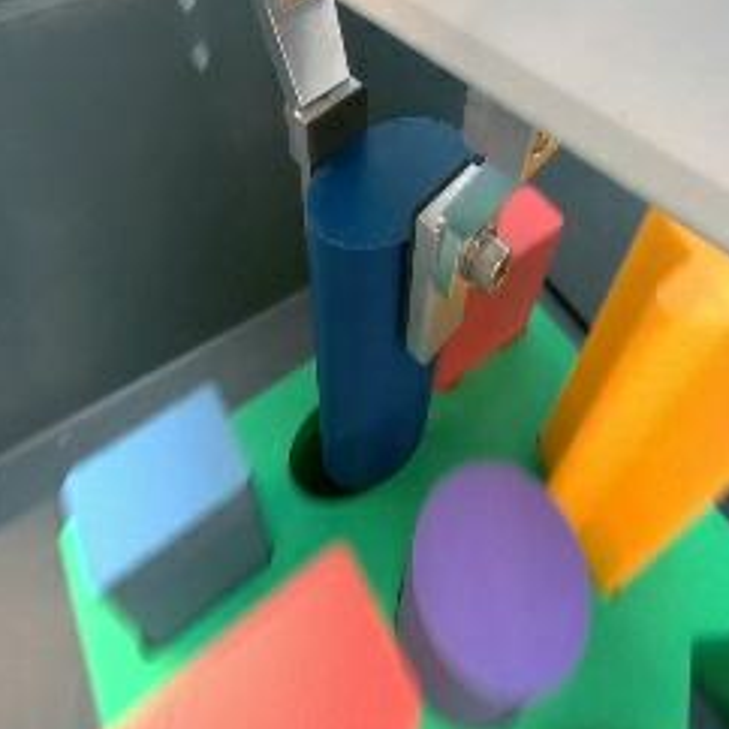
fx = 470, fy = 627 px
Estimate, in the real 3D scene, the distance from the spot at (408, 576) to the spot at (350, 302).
6.5 cm
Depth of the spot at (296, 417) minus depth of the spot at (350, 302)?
8.4 cm
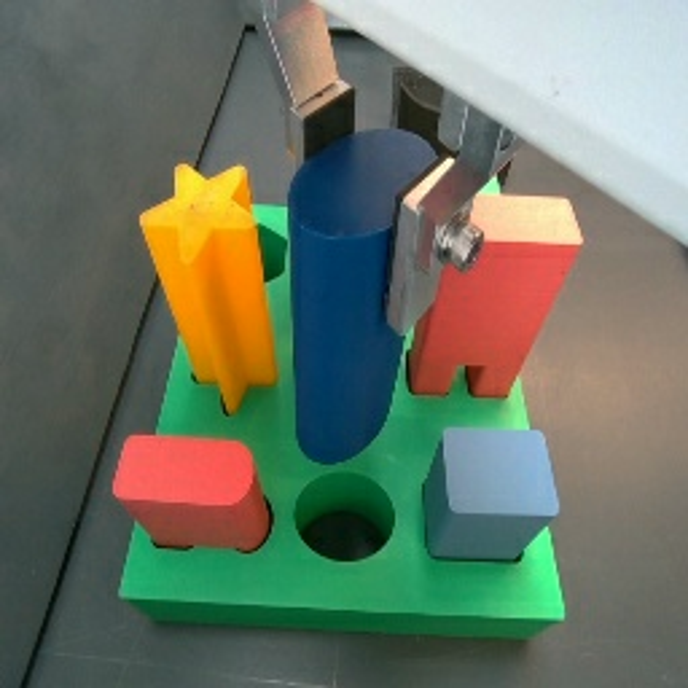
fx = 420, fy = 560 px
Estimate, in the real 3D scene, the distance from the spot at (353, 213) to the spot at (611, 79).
7.2 cm
